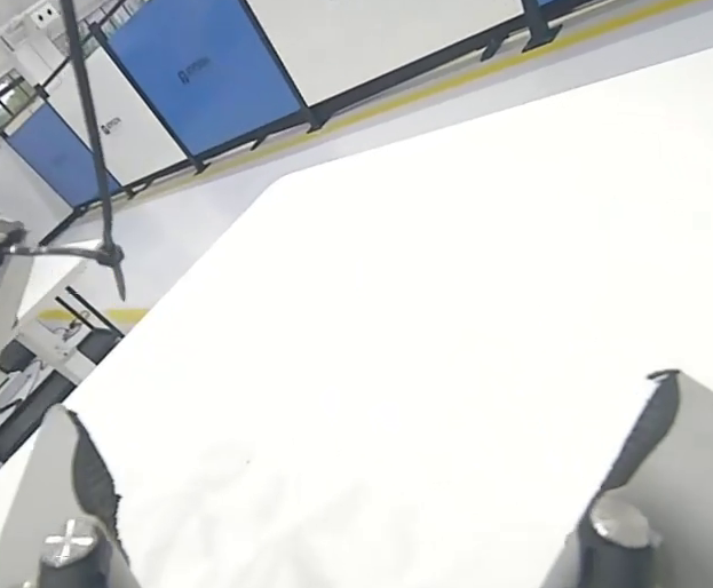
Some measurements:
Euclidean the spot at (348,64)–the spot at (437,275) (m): 2.54
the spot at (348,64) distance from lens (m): 2.65
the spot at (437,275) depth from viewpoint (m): 0.35
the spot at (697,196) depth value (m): 0.28
